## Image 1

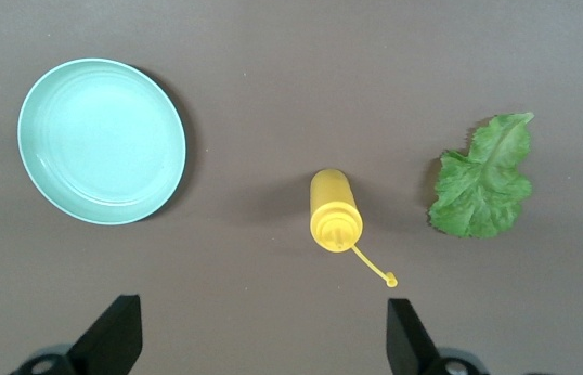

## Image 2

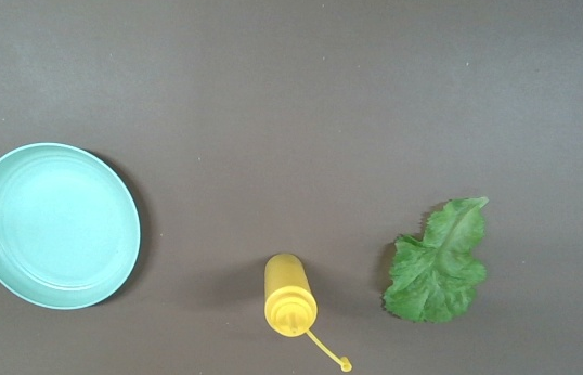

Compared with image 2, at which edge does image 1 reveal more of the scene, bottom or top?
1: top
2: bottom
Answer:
2
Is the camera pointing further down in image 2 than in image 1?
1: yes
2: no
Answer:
2
